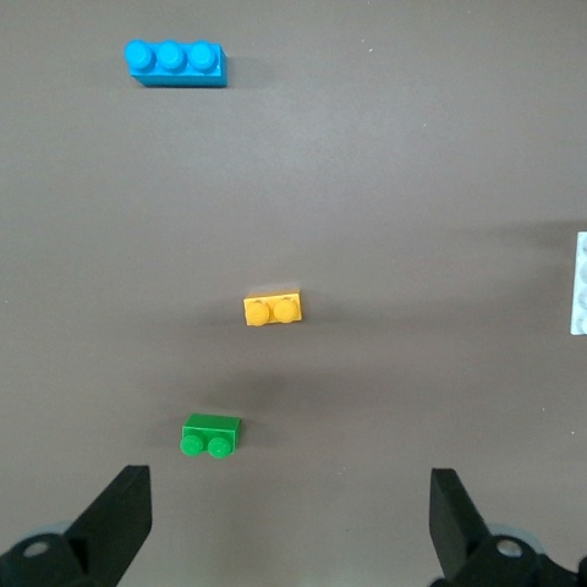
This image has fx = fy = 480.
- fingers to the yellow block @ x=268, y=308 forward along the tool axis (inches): 14.6
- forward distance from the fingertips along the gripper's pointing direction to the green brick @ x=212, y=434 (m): 0.384
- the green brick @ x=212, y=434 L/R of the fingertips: left
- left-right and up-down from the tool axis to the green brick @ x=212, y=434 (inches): left by 4.8 / down by 5.2
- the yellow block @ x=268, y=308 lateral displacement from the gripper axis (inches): left by 2.0
